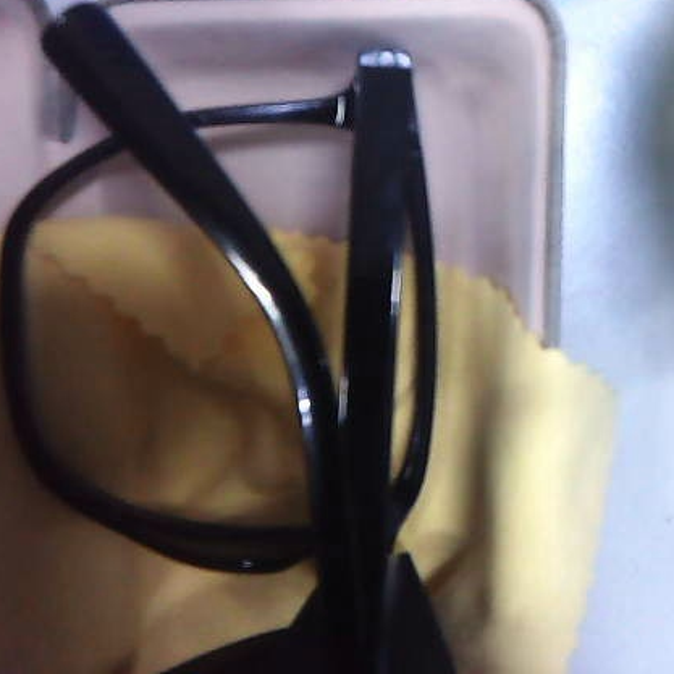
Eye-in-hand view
<question>Work out how far left or right the yellow cloth at (x=545, y=464) is from the claw.</question>
<answer>2.4 cm to the right</answer>
<question>If the hand keeps moving straight where it points, how far until the fingertips are level with the yellow cloth at (x=545, y=464)?</question>
<answer>1.7 cm</answer>
